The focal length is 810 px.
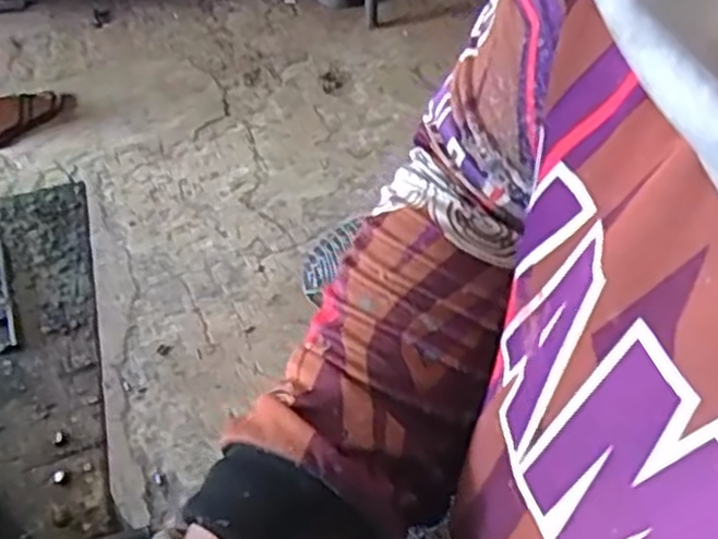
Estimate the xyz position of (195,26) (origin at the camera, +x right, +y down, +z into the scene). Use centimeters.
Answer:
(-46.8, -69.6, 230.5)

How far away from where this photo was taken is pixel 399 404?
307 mm

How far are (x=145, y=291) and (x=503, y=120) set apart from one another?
1.433 metres

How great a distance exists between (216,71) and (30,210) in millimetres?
1750

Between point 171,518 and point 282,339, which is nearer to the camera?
point 171,518

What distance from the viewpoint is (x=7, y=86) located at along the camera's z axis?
6.343ft

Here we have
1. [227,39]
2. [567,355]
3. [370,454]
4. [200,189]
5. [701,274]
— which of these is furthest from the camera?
[227,39]

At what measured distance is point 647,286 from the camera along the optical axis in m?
0.218

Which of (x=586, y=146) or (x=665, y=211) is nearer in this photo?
(x=665, y=211)

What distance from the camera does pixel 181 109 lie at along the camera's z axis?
2022 mm

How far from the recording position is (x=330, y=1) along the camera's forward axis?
2398 millimetres

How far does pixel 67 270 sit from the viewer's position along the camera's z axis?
1.590 ft

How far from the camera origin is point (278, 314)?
5.421 ft

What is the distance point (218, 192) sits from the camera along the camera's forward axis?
6.075 feet

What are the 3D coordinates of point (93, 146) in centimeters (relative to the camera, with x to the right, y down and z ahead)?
(-63.1, -29.2, 191.1)

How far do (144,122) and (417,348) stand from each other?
5.912 ft

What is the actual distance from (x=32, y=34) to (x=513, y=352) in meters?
2.216

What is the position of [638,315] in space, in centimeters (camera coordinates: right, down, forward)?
(7.6, 1.3, 22.1)

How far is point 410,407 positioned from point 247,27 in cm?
219.4

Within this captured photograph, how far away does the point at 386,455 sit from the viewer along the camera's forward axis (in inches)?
11.84

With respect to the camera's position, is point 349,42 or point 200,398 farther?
point 349,42

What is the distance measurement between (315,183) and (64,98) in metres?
0.712

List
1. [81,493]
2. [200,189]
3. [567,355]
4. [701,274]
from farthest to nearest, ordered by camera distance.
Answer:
[200,189], [81,493], [567,355], [701,274]
